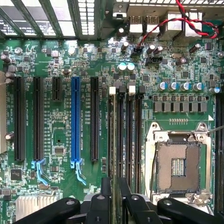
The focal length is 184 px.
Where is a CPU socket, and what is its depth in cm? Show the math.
Location: (177, 164)
Edge pixels: (177, 193), (178, 142)
Size in the image = √((178 − 177)² + (193 − 142)²) = 51 px
True size ≈ 5.8 cm
Distance = focal length × true size ÷ size in the image = 184 × 5.8 ÷ 51 = 20.9 cm
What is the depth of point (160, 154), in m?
0.21
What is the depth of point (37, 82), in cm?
19.6
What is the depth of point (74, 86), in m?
0.20
